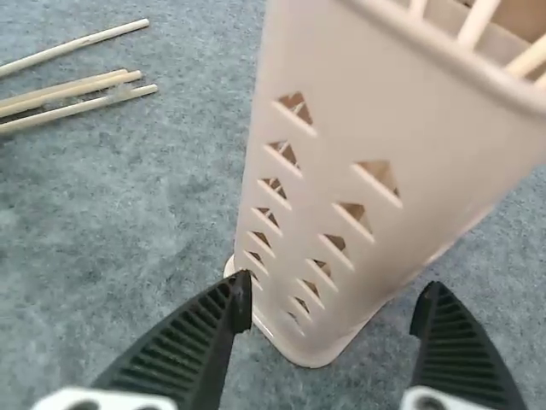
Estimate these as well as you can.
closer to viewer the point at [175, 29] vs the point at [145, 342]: The point at [145, 342].
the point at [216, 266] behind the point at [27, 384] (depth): 4 centimeters.
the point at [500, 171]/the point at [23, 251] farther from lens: The point at [23, 251].
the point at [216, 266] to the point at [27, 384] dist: 9 centimeters.
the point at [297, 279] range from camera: 14 centimeters.
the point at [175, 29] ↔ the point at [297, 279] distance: 24 centimeters.
